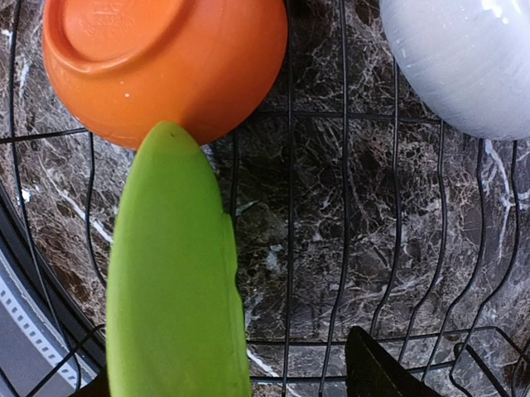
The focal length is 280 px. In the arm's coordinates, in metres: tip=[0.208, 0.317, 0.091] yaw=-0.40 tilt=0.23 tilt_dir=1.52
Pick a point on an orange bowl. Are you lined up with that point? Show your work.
Orange bowl: pixel (131, 64)
Where the gripper would land: (268, 256)
Offset right in the image ≈ -0.038 m
Offset up in the image ≈ 0.095 m
Image right, in the arm's axes = (cos(yaw), sin(yaw)) = (cos(-0.40), sin(-0.40)) = (0.921, -0.389)
Image up, in the arm's axes = (-sin(yaw), cos(yaw)) = (0.389, 0.921)
Move = offset right × image right + offset up × image up = -0.038 × (0.921, -0.389) + 0.095 × (0.389, 0.921) = (0.002, 0.102) m
New position = tip + move = (0.208, 0.317) + (0.002, 0.102) = (0.210, 0.419) m
Distance to move = √(0.002² + 0.102²) = 0.102 m
Lined up (within 0.02 m)? 0.102 ≥ 0.02, so no
